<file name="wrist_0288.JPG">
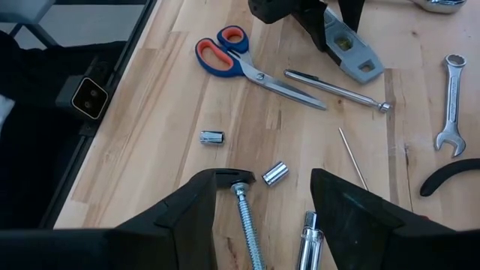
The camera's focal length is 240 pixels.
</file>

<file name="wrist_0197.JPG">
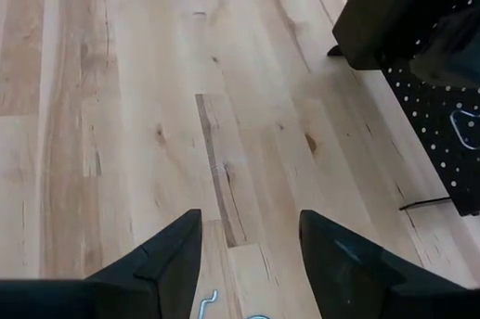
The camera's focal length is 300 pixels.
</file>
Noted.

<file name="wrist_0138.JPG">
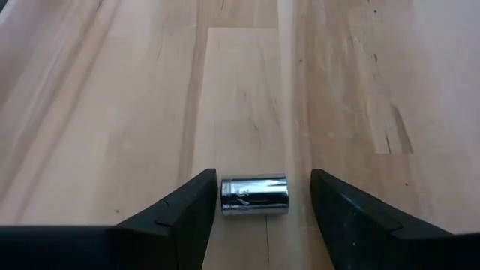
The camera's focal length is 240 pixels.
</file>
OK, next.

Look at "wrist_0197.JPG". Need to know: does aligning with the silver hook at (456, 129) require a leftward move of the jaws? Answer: Nope
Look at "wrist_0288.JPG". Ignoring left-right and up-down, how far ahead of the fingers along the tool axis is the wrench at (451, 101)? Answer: Roughly 0.166 metres ahead of the tips.
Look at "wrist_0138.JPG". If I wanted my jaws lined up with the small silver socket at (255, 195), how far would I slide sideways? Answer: My estimate is 0.005 metres to the left.
